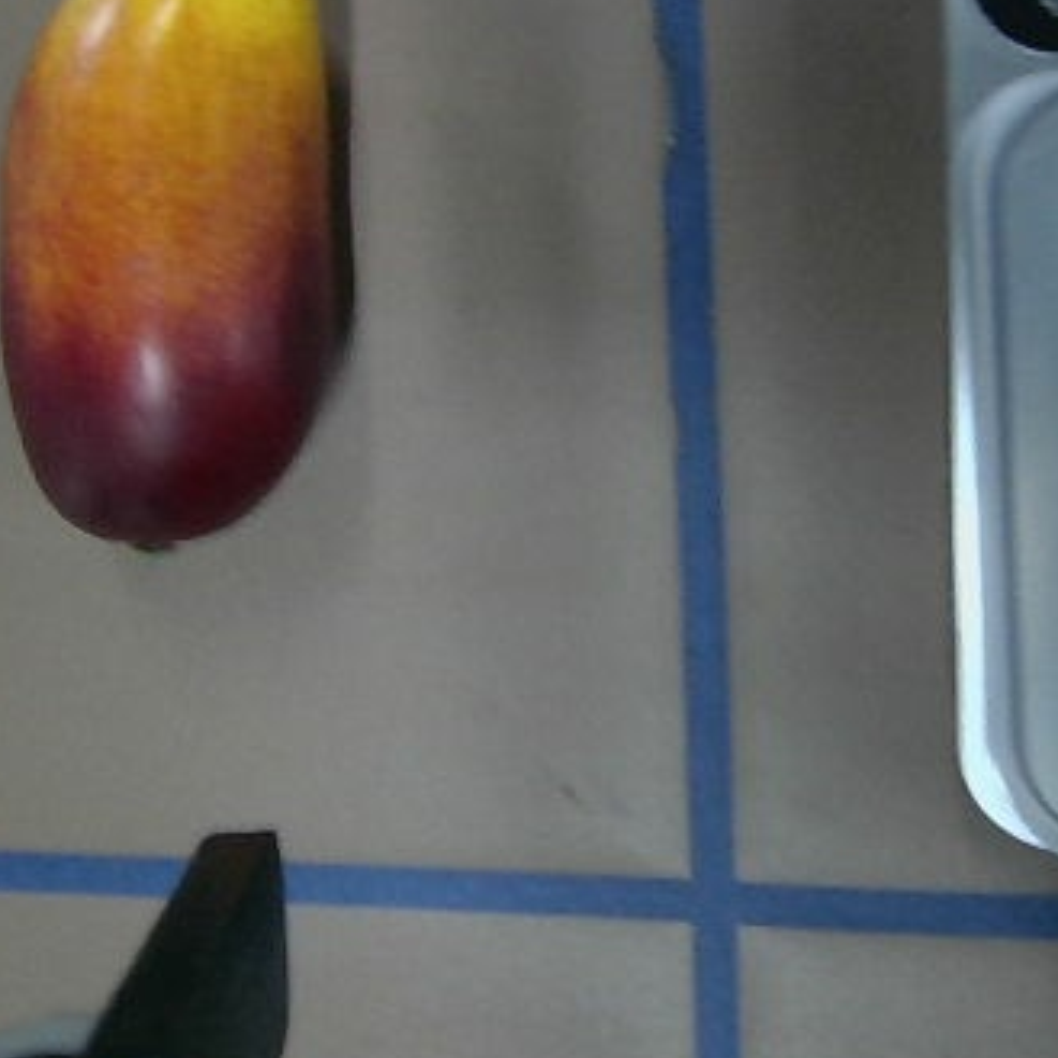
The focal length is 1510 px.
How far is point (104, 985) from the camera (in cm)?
37.3
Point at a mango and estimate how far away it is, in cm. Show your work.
Position in the image: (165, 255)
Edge pixels: (2, 238), (333, 228)
Span in the image = √((333 - 2)² + (238 - 228)²) = 331 px
Actual span ≈ 6.6 cm
Depth = focal length × actual span / span in the image = 1510 × 6.6 / 331 = 30.1 cm
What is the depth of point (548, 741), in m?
0.351
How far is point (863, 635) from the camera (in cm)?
33.7
